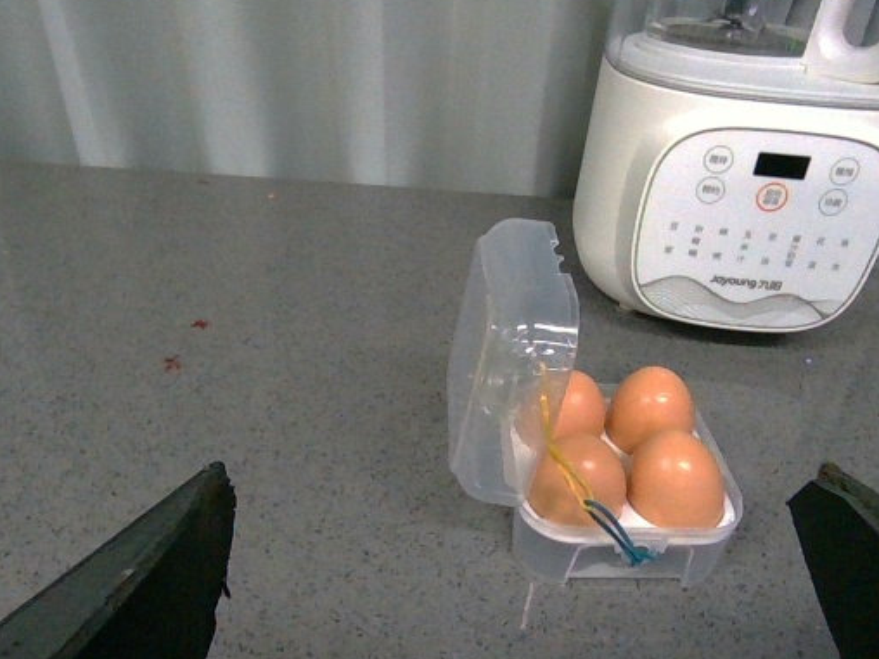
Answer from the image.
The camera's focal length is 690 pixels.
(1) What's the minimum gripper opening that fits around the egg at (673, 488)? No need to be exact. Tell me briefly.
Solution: roughly 0.04 m
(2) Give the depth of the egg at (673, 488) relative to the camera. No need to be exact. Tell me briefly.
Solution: I'd say 0.28 m.
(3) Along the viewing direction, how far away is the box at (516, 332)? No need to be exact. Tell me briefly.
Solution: About 0.25 m.
